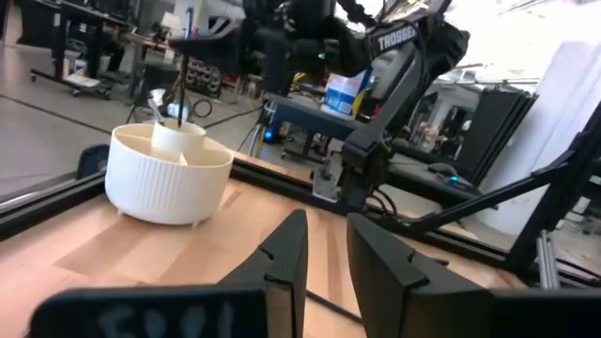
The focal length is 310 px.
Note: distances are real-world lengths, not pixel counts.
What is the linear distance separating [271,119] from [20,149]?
2114 millimetres

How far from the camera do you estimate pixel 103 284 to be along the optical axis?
0.868ft

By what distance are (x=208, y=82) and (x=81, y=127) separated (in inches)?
91.44

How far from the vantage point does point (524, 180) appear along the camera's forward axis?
565 millimetres

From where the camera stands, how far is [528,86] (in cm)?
365.0

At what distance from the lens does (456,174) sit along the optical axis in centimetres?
108.2

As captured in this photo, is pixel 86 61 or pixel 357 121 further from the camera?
pixel 86 61

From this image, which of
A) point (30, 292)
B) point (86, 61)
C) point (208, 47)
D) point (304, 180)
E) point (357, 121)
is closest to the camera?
point (30, 292)

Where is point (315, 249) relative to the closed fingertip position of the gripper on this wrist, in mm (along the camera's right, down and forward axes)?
(9, 94, 334)

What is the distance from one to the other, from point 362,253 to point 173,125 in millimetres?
378

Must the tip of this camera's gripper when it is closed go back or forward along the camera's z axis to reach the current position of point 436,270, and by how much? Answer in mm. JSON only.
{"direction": "back", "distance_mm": 44}

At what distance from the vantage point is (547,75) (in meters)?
3.388

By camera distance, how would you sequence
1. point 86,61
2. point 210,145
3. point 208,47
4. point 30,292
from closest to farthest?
1. point 30,292
2. point 208,47
3. point 210,145
4. point 86,61

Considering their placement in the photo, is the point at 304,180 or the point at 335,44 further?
the point at 304,180

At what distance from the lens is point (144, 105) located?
125.68 inches

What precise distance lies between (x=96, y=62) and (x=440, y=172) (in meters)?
4.137

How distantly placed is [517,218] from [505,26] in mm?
2372

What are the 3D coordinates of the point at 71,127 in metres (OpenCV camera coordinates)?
(-2.039, -0.392, 2.651)

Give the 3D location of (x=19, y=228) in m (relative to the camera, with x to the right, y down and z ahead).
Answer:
(-0.273, 0.055, 0.289)

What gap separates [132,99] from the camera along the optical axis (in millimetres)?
3776

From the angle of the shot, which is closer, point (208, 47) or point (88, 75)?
point (208, 47)

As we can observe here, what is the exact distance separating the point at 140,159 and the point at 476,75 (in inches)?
180.32

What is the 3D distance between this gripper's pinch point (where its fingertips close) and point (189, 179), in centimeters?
27.5

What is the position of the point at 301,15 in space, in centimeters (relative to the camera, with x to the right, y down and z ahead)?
(-0.2, -20.4, 39.5)

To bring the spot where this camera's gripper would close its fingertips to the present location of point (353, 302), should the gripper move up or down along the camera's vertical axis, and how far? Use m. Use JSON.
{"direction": "down", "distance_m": 0.136}

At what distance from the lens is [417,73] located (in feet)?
1.869

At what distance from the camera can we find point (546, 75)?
3.388 meters
